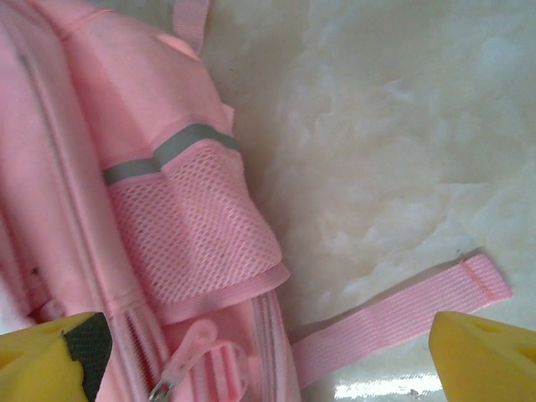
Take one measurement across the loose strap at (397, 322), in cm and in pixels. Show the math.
True size ≈ 2.6 cm
Opposite edges: (387, 298), (405, 340)
Size in pixels = √((405 - 387)² + (340 - 298)²) = 46 px
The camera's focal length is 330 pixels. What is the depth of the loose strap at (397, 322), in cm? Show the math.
Depth = focal length × true size / size in pixels = 330 × 2.6 / 46 = 18.7 cm
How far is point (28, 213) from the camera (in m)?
0.149
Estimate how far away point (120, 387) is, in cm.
13.9
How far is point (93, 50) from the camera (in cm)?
16.6
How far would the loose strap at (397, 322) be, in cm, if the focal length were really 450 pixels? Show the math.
Depth = focal length × true size / size in pixels = 450 × 2.6 / 46 = 25.4 cm
